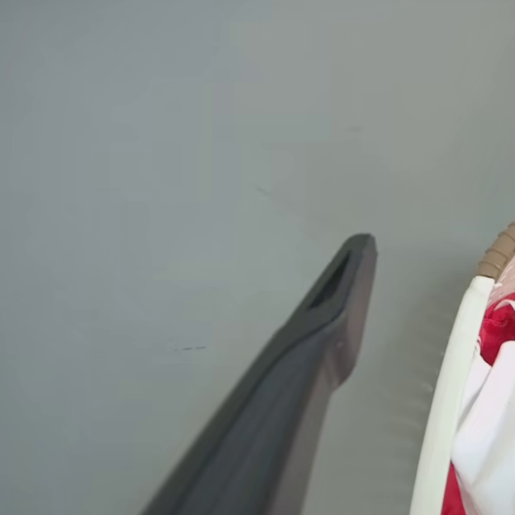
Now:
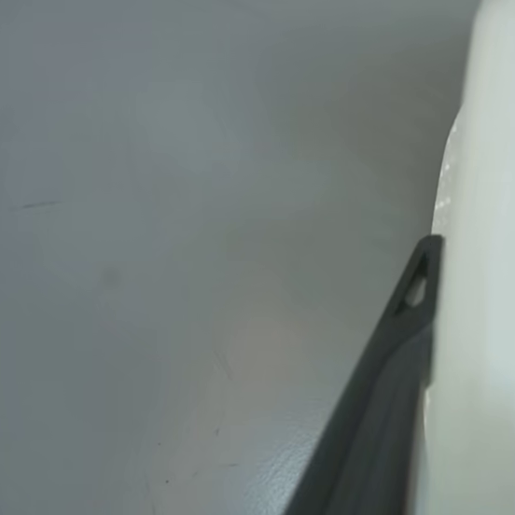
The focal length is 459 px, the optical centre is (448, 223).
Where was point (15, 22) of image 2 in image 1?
[220, 230]
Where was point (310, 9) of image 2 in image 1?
[391, 232]
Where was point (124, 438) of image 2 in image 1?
out of view
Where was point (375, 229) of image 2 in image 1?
[419, 375]
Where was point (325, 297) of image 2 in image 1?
[381, 421]
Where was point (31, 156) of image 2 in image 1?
[213, 310]
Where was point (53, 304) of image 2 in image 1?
[204, 409]
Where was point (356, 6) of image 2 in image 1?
[419, 231]
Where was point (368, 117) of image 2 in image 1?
[421, 298]
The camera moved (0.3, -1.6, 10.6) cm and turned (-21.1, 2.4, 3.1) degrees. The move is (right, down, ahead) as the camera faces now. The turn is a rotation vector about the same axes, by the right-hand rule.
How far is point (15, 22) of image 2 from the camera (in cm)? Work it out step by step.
Same point in image 1: (220, 230)
Lens distortion: too large to triangulate
Depth by eye ~ 16.8 cm
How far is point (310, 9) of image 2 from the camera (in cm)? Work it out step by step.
Same point in image 1: (391, 232)
Lens distortion: small
Corrected for the turn = (391, 232) rotated by (21.1, -2.4, -3.1) degrees = (363, 60)
Shift in x = 363 - 310 = 53 px
Pixels from centre = 363 - 448 = -85 px
Depth = (focal length * move right - pixels from centre * move ahead) / shift = (459 * 0.3 - (-85) * 10.6) / 53 = (137.7 - (-901)) / 53 = 1038.7 / 53 = 19.6 cm
